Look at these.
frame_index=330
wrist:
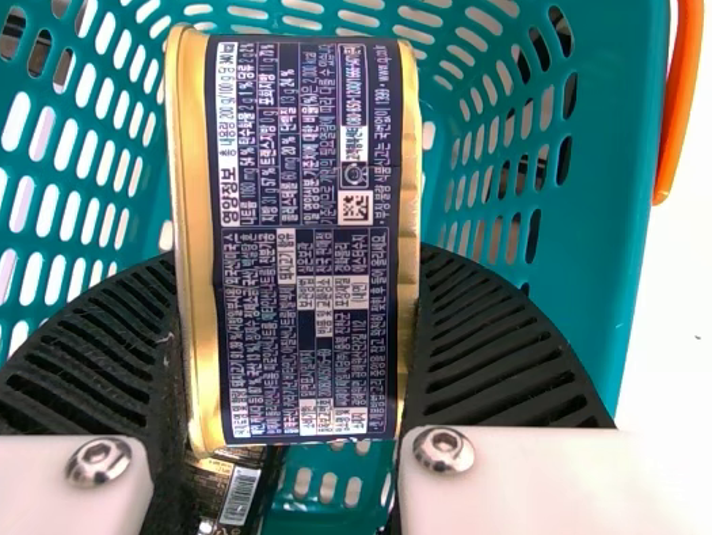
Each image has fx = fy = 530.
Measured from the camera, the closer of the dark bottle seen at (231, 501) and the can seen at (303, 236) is the can.
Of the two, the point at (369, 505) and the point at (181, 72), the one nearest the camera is the point at (181, 72).
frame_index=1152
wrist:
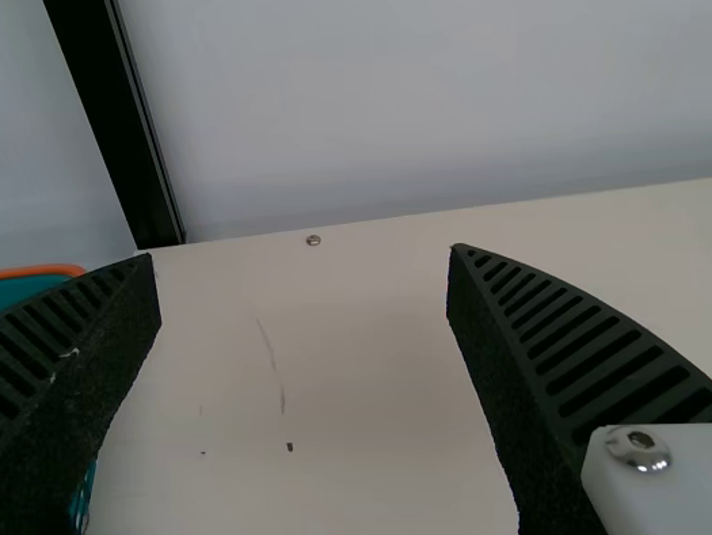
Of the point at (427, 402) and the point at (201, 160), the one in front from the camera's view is the point at (427, 402).
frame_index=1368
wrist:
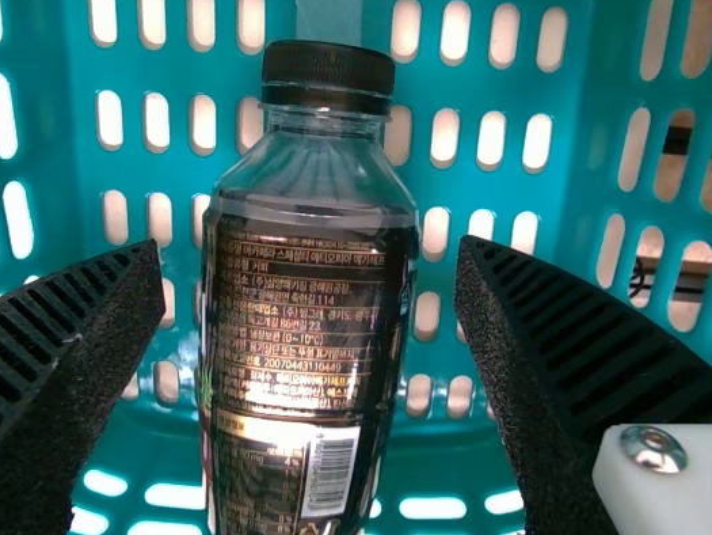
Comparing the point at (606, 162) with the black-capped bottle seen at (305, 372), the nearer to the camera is the black-capped bottle seen at (305, 372).
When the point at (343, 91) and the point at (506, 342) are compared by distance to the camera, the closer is the point at (506, 342).
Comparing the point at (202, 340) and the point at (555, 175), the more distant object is the point at (555, 175).
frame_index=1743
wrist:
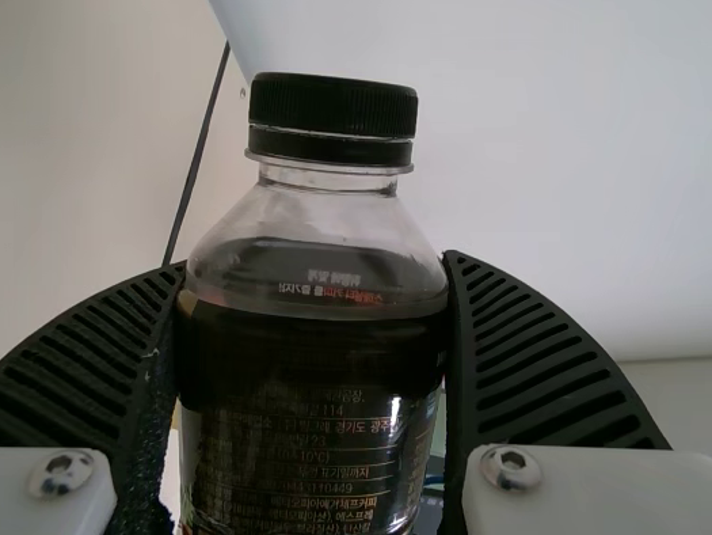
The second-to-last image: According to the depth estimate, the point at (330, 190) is 14.3 centimeters from the camera.
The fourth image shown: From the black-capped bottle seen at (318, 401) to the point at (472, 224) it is 95.1 centimeters.
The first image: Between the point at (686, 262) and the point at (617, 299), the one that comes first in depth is the point at (617, 299).
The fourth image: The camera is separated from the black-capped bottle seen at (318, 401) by 9.8 centimeters.
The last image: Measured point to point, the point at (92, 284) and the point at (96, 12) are 22.5 centimeters apart.
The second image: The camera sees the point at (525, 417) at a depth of 8.8 centimeters.
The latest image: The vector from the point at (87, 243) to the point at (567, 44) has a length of 54.4 centimeters.
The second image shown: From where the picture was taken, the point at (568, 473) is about 7.4 centimeters away.
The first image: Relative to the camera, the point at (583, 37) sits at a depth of 21.5 centimeters.
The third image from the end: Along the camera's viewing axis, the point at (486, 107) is 51.2 centimeters out.
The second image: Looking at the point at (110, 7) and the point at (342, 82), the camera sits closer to the point at (110, 7).
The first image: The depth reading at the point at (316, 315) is 10.8 centimeters.
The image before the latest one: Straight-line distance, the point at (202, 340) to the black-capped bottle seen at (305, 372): 3.5 centimeters.
